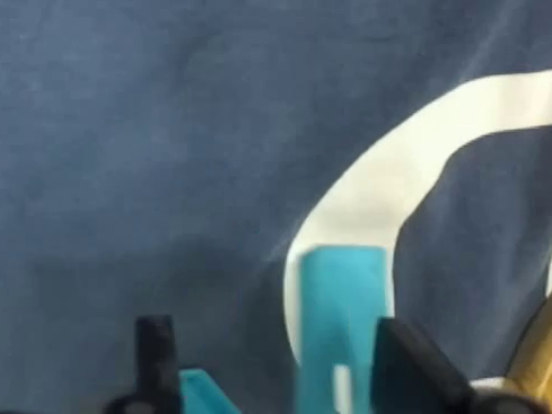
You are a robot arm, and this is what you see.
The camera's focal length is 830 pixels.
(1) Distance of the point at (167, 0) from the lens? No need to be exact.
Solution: It's 0.20 m away.
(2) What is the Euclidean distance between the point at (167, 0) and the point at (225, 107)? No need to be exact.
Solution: Around 0.03 m, point to point.
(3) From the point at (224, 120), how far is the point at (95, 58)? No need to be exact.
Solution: Approximately 0.04 m.
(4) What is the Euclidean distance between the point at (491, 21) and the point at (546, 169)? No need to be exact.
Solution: Approximately 0.04 m.
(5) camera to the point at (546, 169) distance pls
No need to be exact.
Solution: About 0.23 m.
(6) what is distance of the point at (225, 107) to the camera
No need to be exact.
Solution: I'd say 0.21 m.
